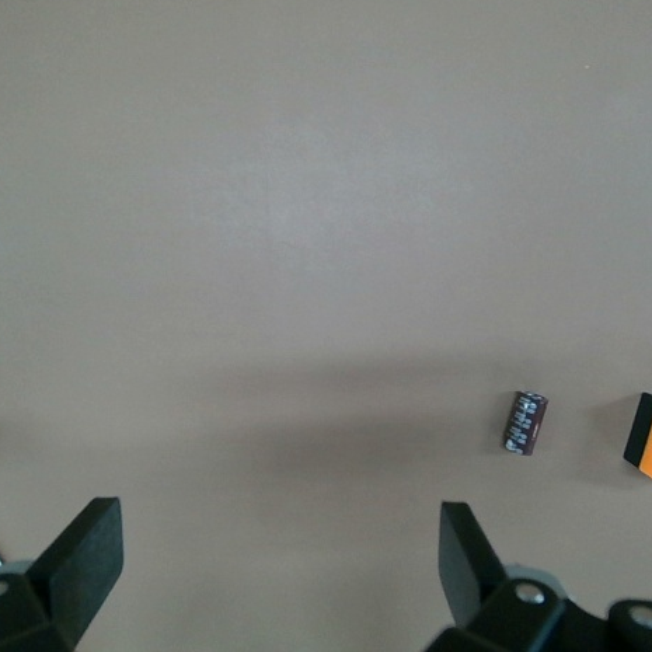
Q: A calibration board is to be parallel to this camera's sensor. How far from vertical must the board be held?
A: 83 degrees.
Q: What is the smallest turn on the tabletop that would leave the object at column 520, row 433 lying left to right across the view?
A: 76 degrees.
